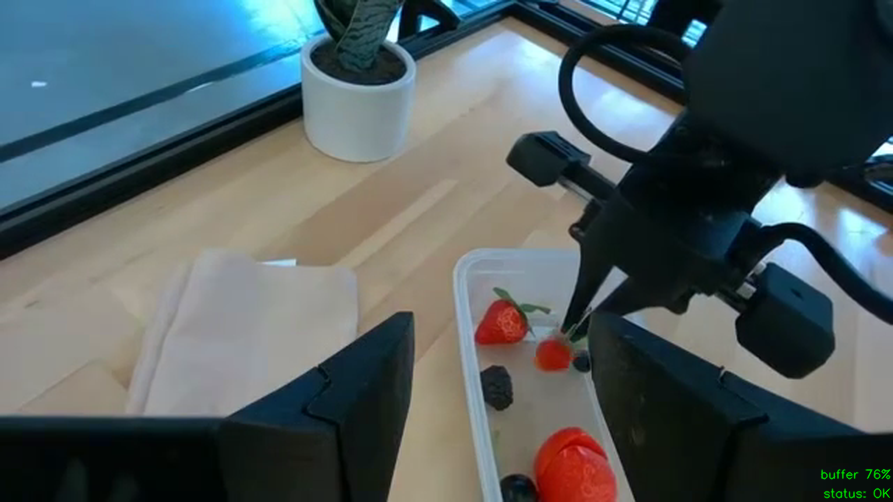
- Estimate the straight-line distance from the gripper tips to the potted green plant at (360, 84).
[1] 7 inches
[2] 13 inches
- 2
